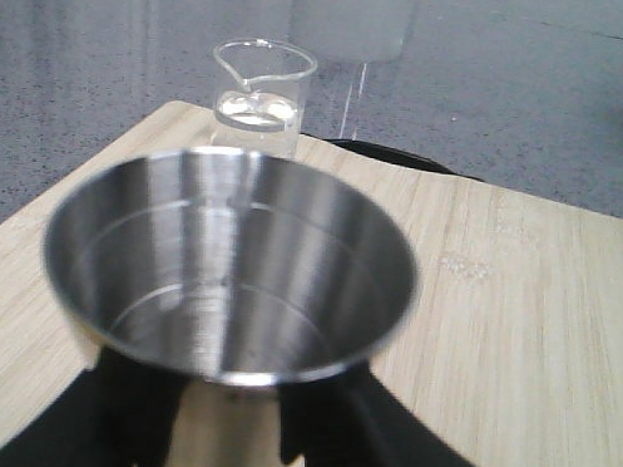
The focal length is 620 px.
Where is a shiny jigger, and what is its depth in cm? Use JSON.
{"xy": [233, 278], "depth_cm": 11.1}
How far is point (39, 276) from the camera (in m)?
0.237
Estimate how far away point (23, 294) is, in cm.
22.7
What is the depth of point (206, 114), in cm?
37.5
